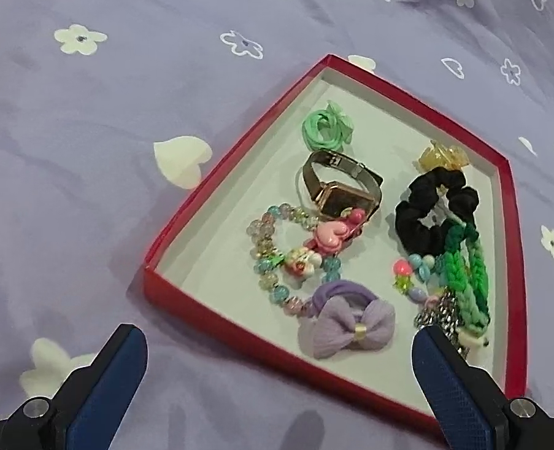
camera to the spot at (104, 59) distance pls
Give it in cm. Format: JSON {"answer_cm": 24.6}
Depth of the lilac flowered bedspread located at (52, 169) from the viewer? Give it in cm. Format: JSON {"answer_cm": 18.2}
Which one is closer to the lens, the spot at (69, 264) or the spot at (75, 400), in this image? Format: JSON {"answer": "spot at (75, 400)"}
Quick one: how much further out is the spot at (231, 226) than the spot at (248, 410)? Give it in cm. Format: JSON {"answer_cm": 6.6}
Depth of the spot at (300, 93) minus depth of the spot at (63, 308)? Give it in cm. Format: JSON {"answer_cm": 15.9}
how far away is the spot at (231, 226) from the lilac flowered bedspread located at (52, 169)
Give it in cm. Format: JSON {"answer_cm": 10.8}
